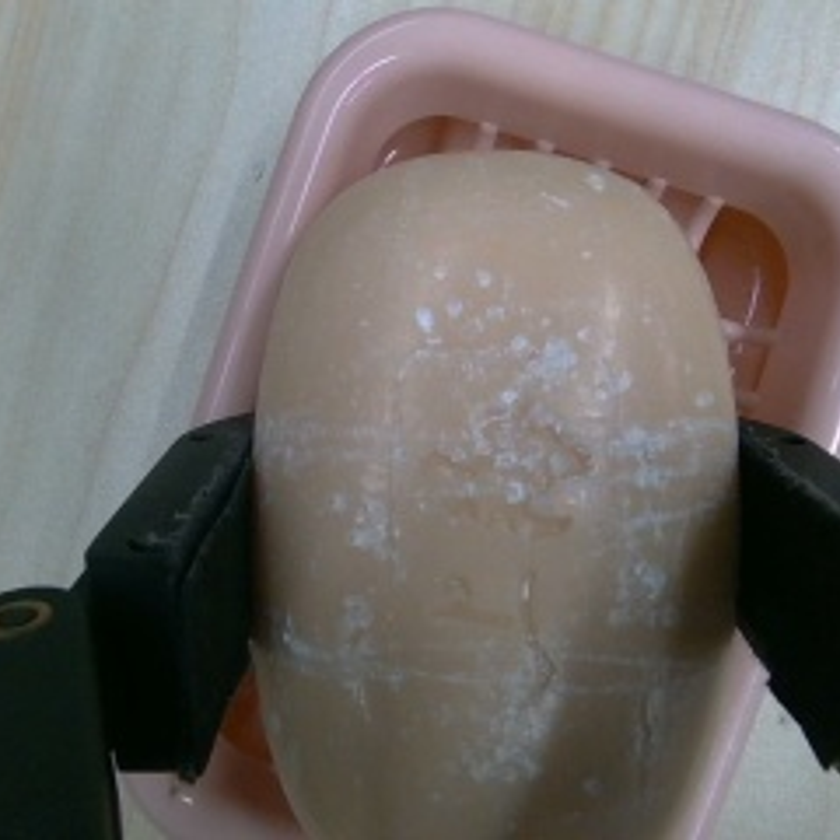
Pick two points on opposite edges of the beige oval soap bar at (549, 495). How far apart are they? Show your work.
Real size ≈ 5.2 cm
Endpoints: (260, 495), (733, 495)
Size in pixels = 733 − 260 = 473 px
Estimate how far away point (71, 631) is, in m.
0.06
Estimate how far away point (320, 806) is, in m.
0.08
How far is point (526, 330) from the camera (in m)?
0.08
